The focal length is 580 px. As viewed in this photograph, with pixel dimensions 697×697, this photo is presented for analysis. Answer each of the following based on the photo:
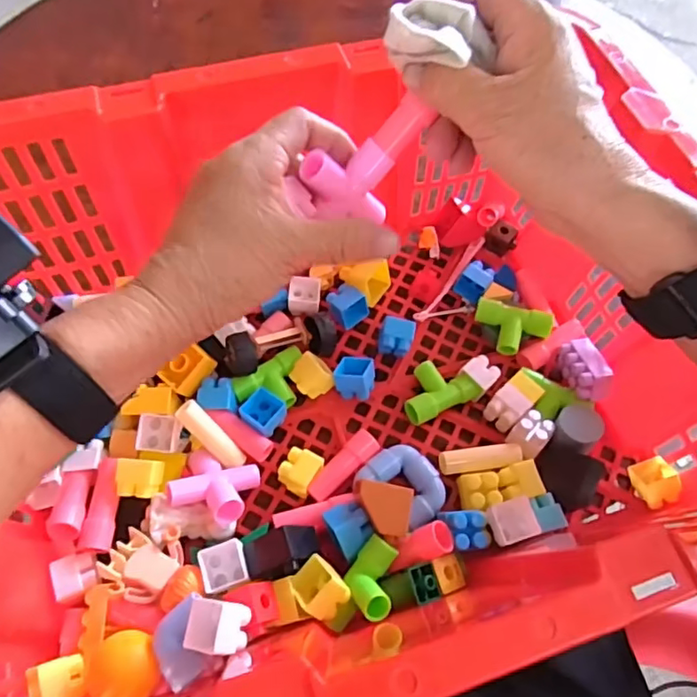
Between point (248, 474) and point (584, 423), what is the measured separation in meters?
0.23

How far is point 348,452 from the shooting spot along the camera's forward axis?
38.7 cm

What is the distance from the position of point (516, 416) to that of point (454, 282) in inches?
4.96

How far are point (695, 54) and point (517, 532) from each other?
4.858ft

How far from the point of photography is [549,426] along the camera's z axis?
1.296 ft

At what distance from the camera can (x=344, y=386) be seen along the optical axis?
417 mm

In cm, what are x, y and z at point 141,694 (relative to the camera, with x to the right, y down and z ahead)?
(-10.5, 17.6, 29.2)

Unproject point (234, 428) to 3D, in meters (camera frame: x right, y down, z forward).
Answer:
(-0.076, 0.054, 0.385)

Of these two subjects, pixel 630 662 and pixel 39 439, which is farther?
pixel 630 662

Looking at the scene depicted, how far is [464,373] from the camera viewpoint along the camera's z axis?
1.362 ft

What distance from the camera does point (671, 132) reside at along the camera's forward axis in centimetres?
34.1

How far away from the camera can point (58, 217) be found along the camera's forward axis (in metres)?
0.38

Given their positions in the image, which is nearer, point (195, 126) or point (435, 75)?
point (435, 75)

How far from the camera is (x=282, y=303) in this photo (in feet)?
1.44

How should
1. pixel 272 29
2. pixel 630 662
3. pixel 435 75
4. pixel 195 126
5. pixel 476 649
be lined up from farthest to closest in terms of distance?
pixel 272 29 → pixel 630 662 → pixel 195 126 → pixel 435 75 → pixel 476 649

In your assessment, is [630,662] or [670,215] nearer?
[670,215]

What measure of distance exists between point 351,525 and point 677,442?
0.740ft

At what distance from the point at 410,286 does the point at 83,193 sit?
0.800ft

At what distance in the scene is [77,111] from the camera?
1.094 feet

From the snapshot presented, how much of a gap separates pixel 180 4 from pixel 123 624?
0.65 meters

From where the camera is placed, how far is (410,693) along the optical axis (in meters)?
0.20

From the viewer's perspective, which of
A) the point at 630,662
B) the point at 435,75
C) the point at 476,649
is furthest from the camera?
the point at 630,662

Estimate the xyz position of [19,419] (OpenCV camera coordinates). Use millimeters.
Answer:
(-118, 26, 207)
